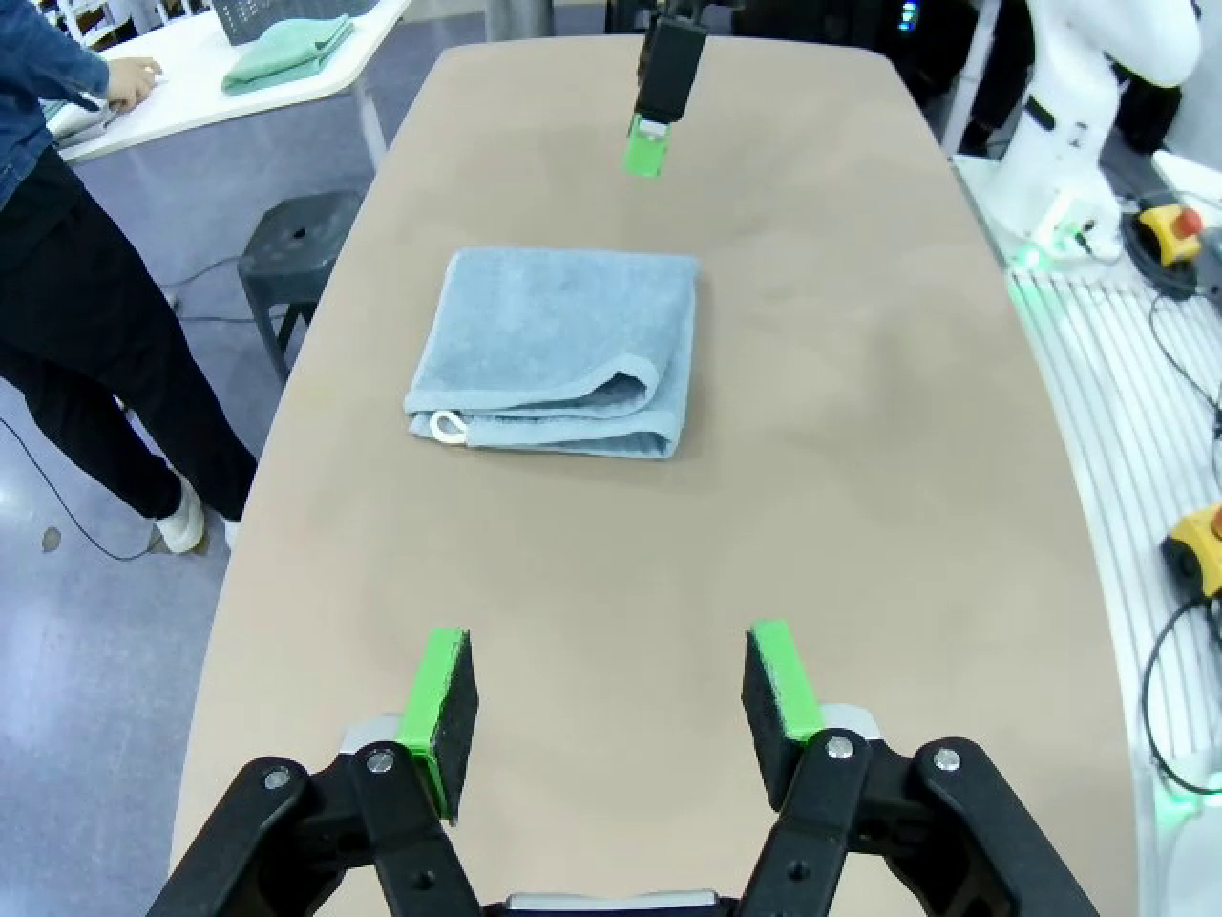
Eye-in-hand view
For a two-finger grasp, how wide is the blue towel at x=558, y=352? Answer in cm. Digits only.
19.7

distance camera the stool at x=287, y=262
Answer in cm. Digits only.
128.0

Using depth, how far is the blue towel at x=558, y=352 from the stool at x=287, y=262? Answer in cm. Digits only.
105.6

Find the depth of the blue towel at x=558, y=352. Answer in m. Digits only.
0.501

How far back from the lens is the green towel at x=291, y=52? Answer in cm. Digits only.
78.9

